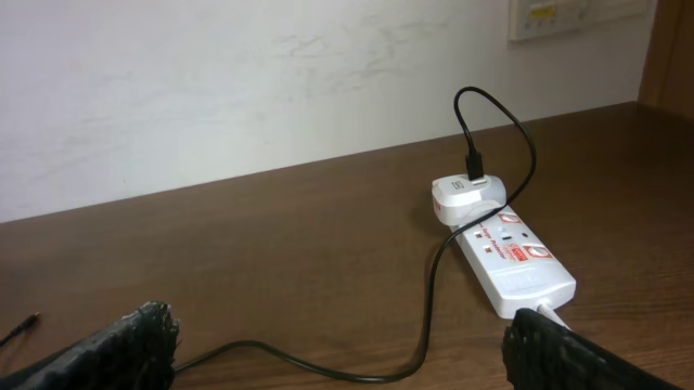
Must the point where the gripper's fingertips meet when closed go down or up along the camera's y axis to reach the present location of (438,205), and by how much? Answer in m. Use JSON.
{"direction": "up", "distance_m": 0.023}

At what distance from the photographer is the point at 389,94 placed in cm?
58.3

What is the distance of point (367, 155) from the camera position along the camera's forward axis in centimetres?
61.4

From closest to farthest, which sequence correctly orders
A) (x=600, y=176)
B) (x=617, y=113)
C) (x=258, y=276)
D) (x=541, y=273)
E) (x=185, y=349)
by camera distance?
(x=541, y=273), (x=185, y=349), (x=258, y=276), (x=600, y=176), (x=617, y=113)

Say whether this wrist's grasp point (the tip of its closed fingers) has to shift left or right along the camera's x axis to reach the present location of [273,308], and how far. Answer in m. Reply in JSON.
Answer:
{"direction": "left", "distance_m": 0.067}

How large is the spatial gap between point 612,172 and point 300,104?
448mm

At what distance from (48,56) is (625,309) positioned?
2.499 feet

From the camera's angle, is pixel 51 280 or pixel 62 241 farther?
pixel 62 241

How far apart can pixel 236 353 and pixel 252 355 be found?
0.015 metres

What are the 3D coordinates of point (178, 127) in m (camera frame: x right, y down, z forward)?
(-0.274, -0.110, 0.581)

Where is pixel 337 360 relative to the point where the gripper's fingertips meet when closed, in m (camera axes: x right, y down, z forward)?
(-0.005, 0.097, 0.183)

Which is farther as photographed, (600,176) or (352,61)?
(352,61)

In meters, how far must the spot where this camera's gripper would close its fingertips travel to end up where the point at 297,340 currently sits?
0.228

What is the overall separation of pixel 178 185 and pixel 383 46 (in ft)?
1.403

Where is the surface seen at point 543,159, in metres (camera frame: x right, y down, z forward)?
(0.283, -0.048, 0.496)

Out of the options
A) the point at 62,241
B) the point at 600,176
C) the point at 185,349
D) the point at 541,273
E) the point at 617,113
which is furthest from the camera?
the point at 617,113

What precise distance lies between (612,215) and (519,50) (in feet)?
1.057

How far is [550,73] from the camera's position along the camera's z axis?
0.586 metres

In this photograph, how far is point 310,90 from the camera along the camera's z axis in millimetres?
570

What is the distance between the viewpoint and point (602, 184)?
1.376 ft

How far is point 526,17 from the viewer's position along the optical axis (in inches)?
21.02

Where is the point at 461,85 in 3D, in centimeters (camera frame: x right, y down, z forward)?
(19.6, -18.1, 58.5)

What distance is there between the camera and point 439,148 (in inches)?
22.97

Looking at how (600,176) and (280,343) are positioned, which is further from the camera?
(600,176)

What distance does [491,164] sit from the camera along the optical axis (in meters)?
0.510

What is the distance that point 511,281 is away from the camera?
0.932ft

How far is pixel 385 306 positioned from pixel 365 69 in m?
0.387
